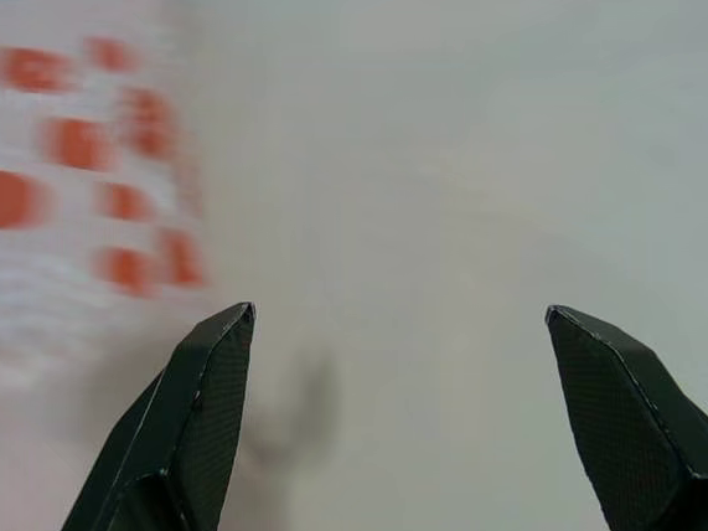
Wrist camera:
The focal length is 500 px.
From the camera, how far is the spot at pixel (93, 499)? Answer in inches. 2.6
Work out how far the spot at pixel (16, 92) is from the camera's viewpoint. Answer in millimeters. 217
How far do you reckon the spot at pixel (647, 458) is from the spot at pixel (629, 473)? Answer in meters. 0.006
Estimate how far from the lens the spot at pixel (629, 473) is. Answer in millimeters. 77
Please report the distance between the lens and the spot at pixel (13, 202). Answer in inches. 7.8
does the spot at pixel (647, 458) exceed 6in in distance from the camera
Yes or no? no
